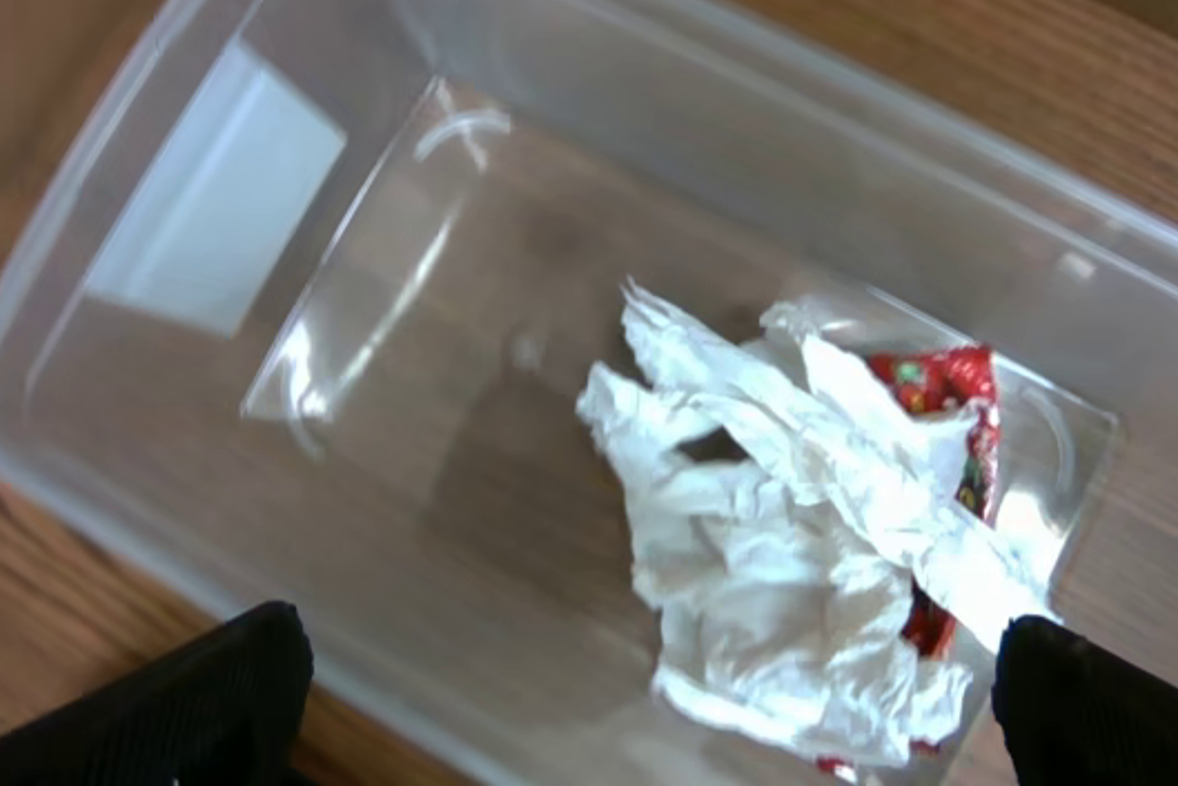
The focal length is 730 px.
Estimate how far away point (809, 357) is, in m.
0.213
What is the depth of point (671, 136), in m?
0.237
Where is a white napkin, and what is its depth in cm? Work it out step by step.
Location: (789, 537)
Opposite edges: (682, 708), (879, 383)
Apparent span = √((879 - 682)² + (708 - 383)²) = 380 px
True span ≈ 11.7 cm
Depth = focal length × true span / apparent span = 730 × 11.7 / 380 = 22.5 cm
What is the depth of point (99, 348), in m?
0.208
